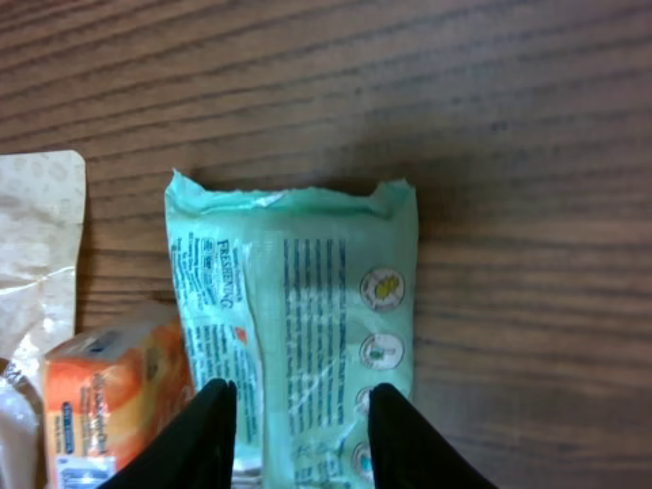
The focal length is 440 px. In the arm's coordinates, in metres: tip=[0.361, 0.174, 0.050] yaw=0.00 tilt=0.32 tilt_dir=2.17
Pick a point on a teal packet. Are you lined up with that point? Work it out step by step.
Teal packet: pixel (292, 258)
Going straight down, the gripper lands at: (326, 346)
Error right in the image ≈ -0.009 m
Error up in the image ≈ 0.025 m
Image right, in the arm's axes = (cos(yaw), sin(yaw)) = (cos(0.00), sin(0.00)) = (1.000, 0.000)
Image up, in the arm's axes = (-sin(yaw), cos(yaw)) = (0.000, 1.000)
Move = error right × image right + error up × image up = -0.009 × (1.000, 0.000) + 0.025 × (0.000, 1.000) = (-0.009, 0.025) m
Goal = tip + move = (0.361, 0.174) + (-0.009, 0.025) = (0.352, 0.199) m
Distance to move = √((-0.009)² + 0.025²) = 0.027 m
Lined up (within 0.02 m)? 0.027 ≥ 0.02, so no
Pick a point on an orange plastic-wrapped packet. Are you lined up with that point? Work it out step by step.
Orange plastic-wrapped packet: pixel (117, 375)
Going straight down, the gripper lands at: (326, 346)
Error right in the image ≈ -0.051 m
Error up in the image ≈ -0.003 m
Image right, in the arm's axes = (cos(yaw), sin(yaw)) = (cos(0.00), sin(0.00)) = (1.000, 0.000)
Image up, in the arm's axes = (-sin(yaw), cos(yaw)) = (0.000, 1.000)
Move = error right × image right + error up × image up = -0.051 × (1.000, 0.000) + (-0.003) × (0.000, 1.000) = (-0.051, -0.003) m
Goal = tip + move = (0.361, 0.174) + (-0.051, -0.003) = (0.310, 0.171) m
Distance to move = √((-0.051)² + (-0.003)²) = 0.051 m
Lined up (within 0.02 m)? 0.051 ≥ 0.02, so no
